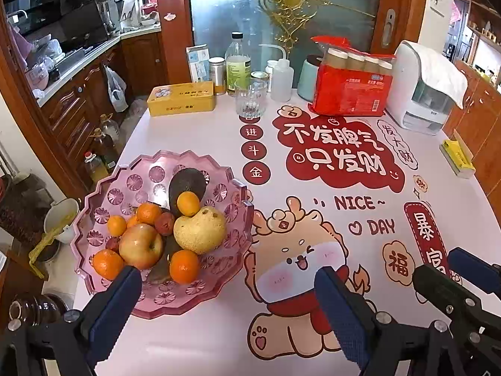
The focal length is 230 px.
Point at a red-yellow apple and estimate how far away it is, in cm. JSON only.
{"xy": [141, 247], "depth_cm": 28.8}
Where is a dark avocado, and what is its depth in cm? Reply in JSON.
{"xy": [186, 183], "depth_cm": 33.4}
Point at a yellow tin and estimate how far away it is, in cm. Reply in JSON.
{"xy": [182, 99], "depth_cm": 55.0}
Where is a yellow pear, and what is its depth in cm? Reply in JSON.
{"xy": [199, 230], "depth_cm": 28.5}
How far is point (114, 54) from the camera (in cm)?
148.0
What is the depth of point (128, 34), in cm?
148.3
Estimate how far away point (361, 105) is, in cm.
54.0
